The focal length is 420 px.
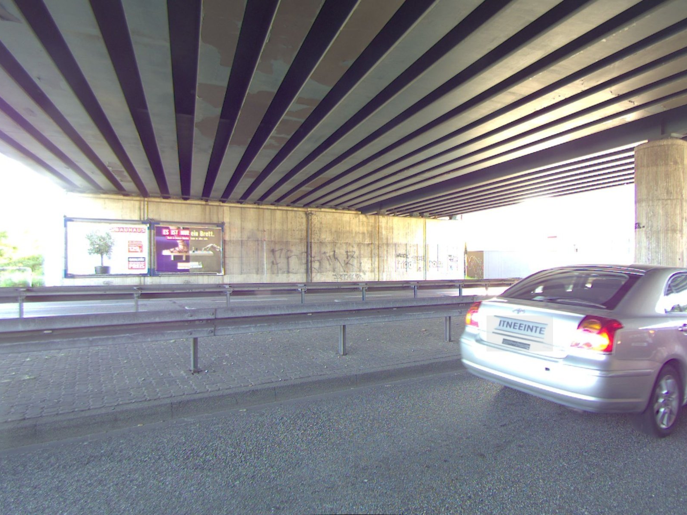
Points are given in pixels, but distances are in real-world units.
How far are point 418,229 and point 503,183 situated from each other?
1093 cm

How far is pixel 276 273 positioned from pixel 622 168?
749 inches

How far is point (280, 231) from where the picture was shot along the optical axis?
26.8m

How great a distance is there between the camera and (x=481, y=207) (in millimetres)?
31106

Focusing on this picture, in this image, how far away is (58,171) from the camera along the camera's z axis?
20.7m

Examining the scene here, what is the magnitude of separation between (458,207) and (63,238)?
24.9m

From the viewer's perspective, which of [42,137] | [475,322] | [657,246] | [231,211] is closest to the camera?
[475,322]

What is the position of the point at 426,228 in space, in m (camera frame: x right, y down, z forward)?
(6.38, -2.13, 32.50)

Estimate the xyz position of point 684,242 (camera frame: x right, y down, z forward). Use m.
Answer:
(9.99, -0.43, 12.05)

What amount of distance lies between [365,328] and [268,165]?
1383 centimetres

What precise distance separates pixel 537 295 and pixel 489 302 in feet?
1.56

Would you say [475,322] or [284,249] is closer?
[475,322]

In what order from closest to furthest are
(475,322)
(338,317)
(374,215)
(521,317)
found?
(521,317), (475,322), (338,317), (374,215)

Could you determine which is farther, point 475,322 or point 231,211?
point 231,211

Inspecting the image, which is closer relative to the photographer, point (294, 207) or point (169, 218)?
point (169, 218)

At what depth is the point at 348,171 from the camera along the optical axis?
18380 millimetres

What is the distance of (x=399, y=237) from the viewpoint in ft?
103

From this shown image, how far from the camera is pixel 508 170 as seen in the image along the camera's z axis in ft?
60.8

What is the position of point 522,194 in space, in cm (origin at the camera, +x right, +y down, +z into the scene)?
(1097, -374, 2558)

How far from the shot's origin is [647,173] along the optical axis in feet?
39.4

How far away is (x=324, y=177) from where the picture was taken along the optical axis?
64.6 feet

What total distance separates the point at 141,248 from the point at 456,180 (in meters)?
17.2

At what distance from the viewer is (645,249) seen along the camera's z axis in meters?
12.0
